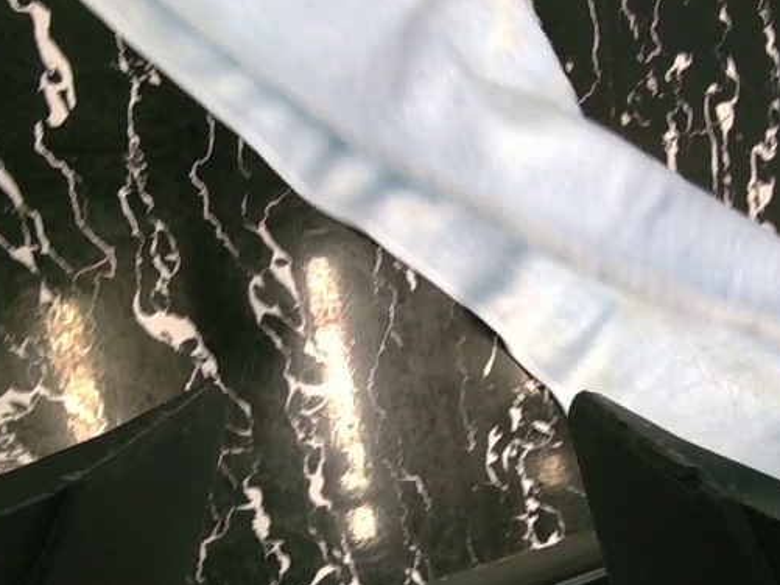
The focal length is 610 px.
- the cloth at (391, 73) side-to-side offset: 0.7 centimetres to the left
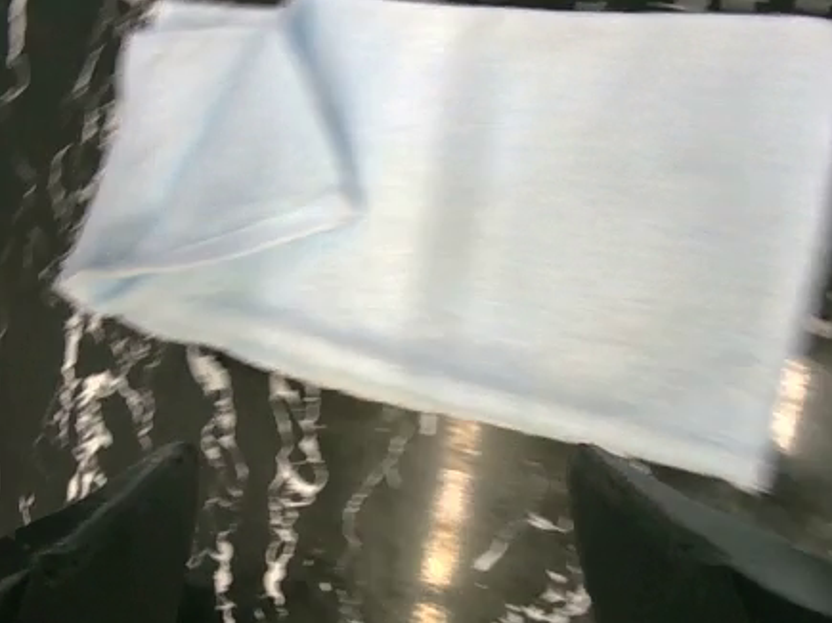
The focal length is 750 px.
- the towel at (546, 224) side-to-side offset: 7.0 centimetres to the right
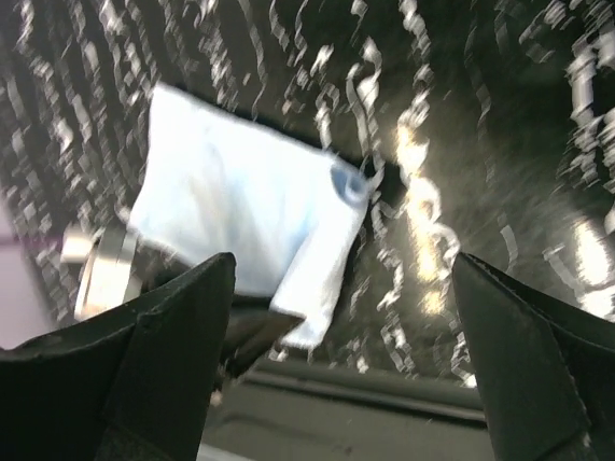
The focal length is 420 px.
- the cloth at (234, 186) side-to-side offset: 10.6 centimetres to the left
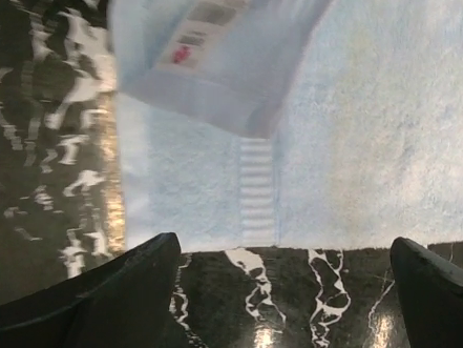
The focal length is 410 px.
- the towel at (425, 95) side-to-side offset: 8.2 centimetres to the right
